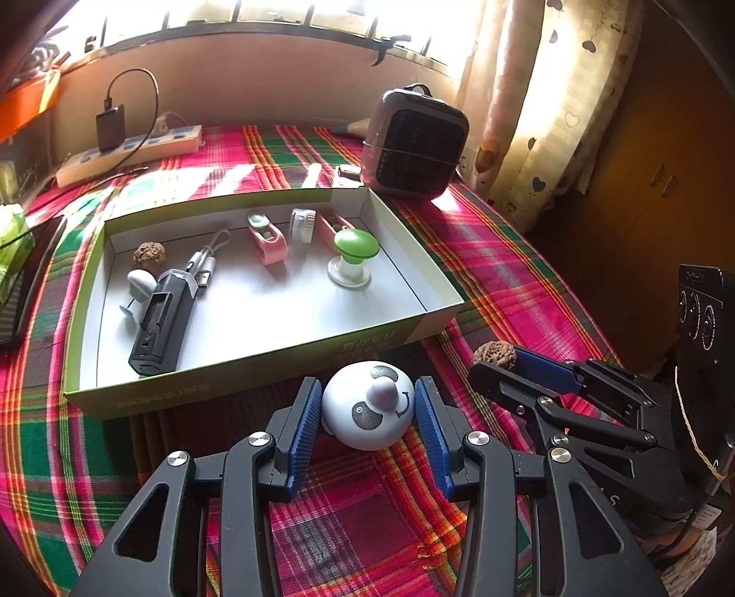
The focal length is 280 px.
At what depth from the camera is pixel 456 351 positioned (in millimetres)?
202

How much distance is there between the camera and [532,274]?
12.60 inches

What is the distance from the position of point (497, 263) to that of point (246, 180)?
0.304m

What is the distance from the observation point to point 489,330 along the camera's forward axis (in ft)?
0.745

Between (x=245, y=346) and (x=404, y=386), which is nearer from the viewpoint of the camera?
(x=404, y=386)

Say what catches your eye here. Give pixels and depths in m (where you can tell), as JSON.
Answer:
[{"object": "green-and-white box", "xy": [257, 368], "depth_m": 0.126}, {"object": "white panda-face toy", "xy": [368, 411], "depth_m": 0.109}, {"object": "green-topped knob", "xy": [353, 255], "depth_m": 0.188}, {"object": "USB cable", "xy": [205, 269]}]

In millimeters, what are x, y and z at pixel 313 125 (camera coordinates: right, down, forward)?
(-108, -377, 475)

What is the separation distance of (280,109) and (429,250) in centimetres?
44.2

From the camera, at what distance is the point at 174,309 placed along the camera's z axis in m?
0.134

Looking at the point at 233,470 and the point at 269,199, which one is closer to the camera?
the point at 233,470

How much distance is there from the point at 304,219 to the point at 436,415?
0.174 meters

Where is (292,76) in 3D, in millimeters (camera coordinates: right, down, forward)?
(-143, -454, 390)

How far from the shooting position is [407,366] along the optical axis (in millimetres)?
183

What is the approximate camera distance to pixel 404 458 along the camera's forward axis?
5.60 inches

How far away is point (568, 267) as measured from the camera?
83.0 centimetres

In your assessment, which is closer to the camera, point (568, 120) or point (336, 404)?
point (336, 404)

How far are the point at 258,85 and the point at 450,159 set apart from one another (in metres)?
0.401

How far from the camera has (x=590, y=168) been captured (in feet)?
2.131
